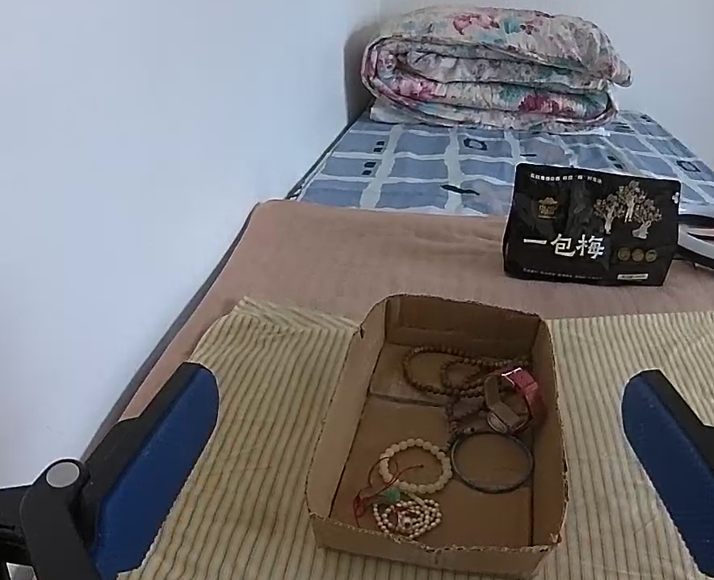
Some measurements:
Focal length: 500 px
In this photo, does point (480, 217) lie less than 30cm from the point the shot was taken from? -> No
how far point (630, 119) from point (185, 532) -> 171.1cm
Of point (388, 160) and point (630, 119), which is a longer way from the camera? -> Point (630, 119)
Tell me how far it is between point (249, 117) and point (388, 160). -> 42.3cm
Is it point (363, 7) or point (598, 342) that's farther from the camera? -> Point (363, 7)
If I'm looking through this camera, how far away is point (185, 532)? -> 34.5cm
